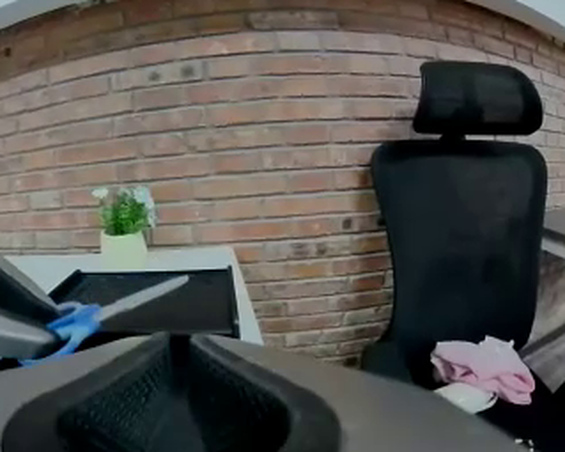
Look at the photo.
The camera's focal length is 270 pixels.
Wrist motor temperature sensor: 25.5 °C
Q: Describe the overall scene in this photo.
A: A robot's gripper is in the foreground, facing a brick wall. On the left, a potted plant with white flowers and a black tray sit on a white surface. On the right is a black office chair with a pink cloth and a white item on its seat.
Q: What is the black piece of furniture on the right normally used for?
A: Sitting on
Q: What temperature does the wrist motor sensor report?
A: The wrist motor sensor reports 25.5 °C.
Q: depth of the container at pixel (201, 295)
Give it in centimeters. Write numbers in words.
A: Thirty-three centimetres.
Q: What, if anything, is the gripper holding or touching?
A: It is holding a pair of scissors with blue handles.
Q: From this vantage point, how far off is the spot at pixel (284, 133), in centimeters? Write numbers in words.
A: Sixty-eight centimetres.
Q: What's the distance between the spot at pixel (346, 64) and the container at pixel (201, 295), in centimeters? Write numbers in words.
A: Sixty-eight centimetres.
